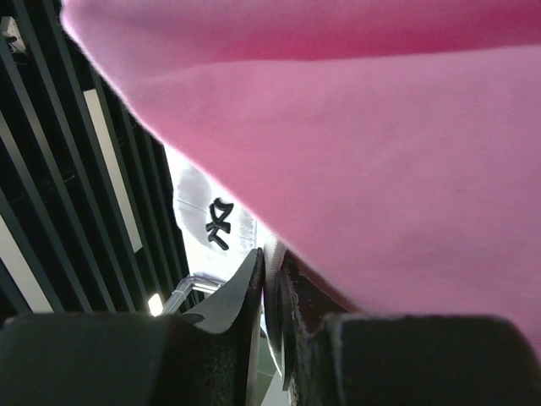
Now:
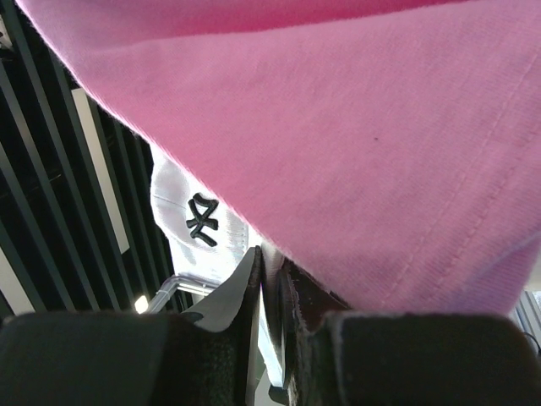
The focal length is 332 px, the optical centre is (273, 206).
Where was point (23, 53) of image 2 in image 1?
[37, 58]
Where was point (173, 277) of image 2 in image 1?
[188, 277]
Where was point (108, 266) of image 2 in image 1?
[122, 265]
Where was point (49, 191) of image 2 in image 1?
[64, 193]
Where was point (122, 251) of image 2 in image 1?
[135, 251]
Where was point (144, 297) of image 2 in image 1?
[157, 295]
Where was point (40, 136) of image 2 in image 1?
[54, 139]
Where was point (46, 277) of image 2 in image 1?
[62, 277]
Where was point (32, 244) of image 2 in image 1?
[48, 245]
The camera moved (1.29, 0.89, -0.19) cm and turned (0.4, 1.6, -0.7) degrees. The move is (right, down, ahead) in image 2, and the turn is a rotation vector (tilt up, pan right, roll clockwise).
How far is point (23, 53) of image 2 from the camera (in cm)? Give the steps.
Same point in image 1: (37, 58)
Lens distortion: small
Without the rotation = (37, 58) rotated by (-0.4, -1.6, 0.7) degrees = (25, 55)
Parallax in x = 25 - 23 = 2 px, too small to triangulate
Depth by eye ≈ 165.4 cm
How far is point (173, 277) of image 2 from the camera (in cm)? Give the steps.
Same point in image 1: (188, 277)
Lens distortion: small
Without the rotation = (188, 277) rotated by (-0.4, -1.6, 0.7) degrees = (177, 279)
Parallax in x = 177 - 173 = 4 px, too small to triangulate
Depth by eye ≈ 111.7 cm
